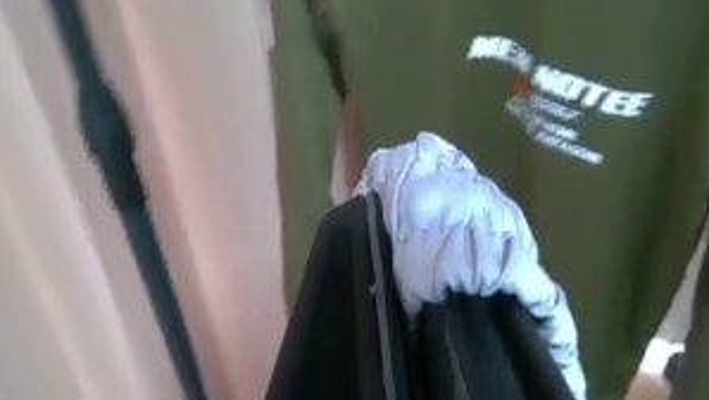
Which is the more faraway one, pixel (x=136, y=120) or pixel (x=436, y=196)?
Pixel (x=136, y=120)
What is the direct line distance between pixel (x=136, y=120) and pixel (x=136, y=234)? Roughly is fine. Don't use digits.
Twenty-three centimetres
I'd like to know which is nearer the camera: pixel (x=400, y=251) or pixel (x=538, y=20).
Pixel (x=400, y=251)
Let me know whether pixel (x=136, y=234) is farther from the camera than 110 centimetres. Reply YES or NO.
NO
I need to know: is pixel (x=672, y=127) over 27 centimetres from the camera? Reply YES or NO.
YES
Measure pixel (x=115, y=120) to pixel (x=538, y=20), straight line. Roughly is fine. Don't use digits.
Thirty centimetres
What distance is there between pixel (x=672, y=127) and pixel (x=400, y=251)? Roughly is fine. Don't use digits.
Fifty centimetres
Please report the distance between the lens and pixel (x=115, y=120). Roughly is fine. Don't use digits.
Fifty-one centimetres
